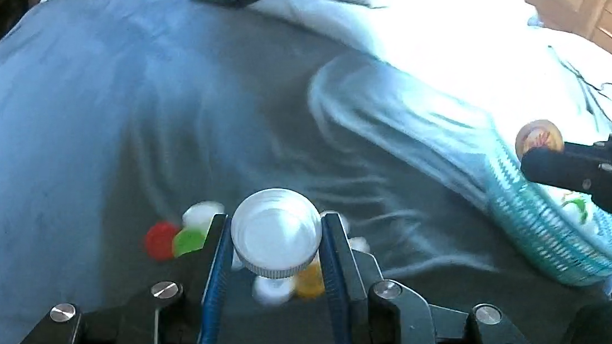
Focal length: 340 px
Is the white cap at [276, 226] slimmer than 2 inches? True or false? true
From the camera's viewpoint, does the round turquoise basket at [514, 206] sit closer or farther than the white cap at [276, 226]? farther
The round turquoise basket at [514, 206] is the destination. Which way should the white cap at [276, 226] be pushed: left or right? right
